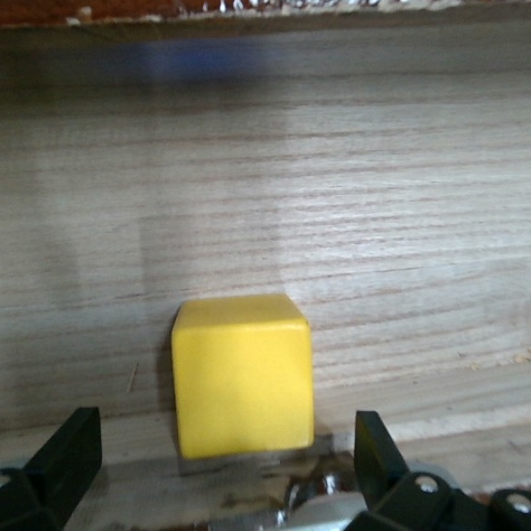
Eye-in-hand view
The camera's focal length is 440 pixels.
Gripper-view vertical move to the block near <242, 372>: Up
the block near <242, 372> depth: 15 cm
